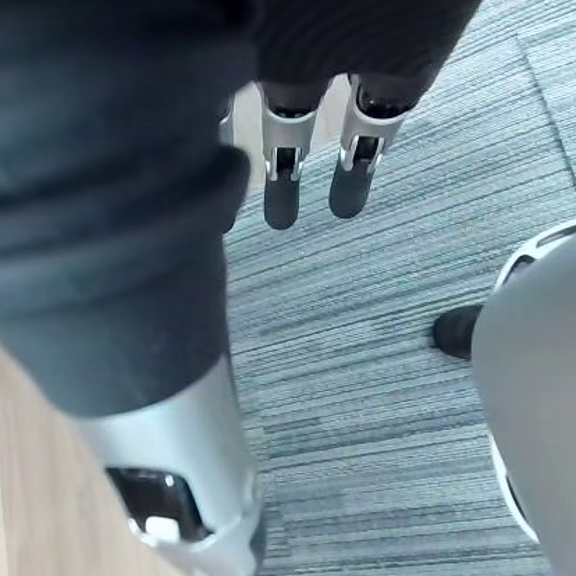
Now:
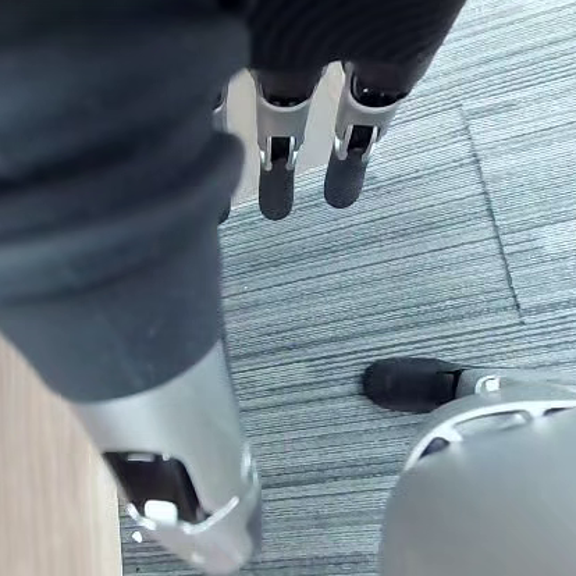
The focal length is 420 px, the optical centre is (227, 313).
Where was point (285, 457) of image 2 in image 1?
[358, 414]
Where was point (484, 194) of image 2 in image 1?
[551, 124]
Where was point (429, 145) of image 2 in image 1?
[484, 81]
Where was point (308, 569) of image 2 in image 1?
[392, 522]
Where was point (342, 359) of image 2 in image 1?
[409, 313]
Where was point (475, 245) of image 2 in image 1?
[545, 180]
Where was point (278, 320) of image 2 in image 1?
[339, 281]
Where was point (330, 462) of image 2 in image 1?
[405, 417]
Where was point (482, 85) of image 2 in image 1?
[537, 10]
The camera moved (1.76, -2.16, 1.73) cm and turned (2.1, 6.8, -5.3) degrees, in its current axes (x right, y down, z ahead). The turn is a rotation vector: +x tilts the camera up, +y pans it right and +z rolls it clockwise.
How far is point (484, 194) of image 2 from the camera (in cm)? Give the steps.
In image 1: (551, 124)
Lens distortion: small
With the camera's turn undone = (551, 124) rotated by (-2.1, -6.8, 5.3) degrees = (488, 182)
Shift in y = 182 - 194 = -12 px
Pixels from centre = 182 - 313 = -131 px
Depth = (focal length · move down - pixels from centre · move ahead) / shift = (420 · (-2.16) - (-131) · 1.73) / (-12) = (-907.2 - (-226.63)) / (-12) = -680.57 / (-12) = 56.7 cm
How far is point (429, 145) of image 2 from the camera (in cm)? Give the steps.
In image 1: (484, 81)
Lens distortion: small
With the camera's turn undone = (484, 81) rotated by (-2.1, -6.8, 5.3) degrees = (434, 135)
Shift in y = 135 - 145 = -10 px
Pixels from centre = 135 - 313 = -178 px
Depth = (focal length · move down - pixels from centre · move ahead) / shift = (420 · (-2.16) - (-178) · 1.73) / (-10) = (-907.2 - (-307.94)) / (-10) = -599.26 / (-10) = 59.9 cm
